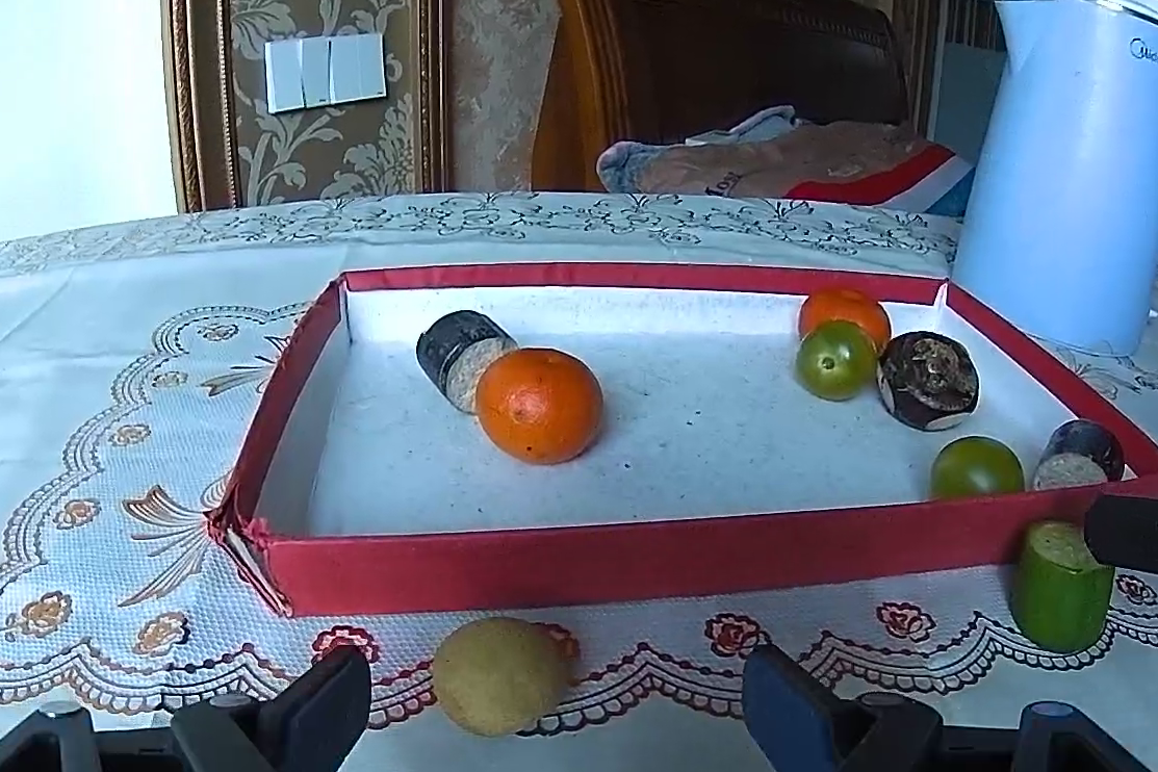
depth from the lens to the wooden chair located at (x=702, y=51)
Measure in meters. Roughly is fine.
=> 1.35 meters
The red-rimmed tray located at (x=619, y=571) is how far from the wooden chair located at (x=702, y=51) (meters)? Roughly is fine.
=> 1.45 meters
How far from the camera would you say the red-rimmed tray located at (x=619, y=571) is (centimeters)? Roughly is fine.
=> 21 centimeters
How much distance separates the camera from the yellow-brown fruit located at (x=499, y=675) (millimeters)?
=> 168 millimeters
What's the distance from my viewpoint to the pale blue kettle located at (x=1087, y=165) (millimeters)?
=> 369 millimeters
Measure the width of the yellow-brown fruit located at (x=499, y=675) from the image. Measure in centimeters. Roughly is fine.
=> 3 centimeters
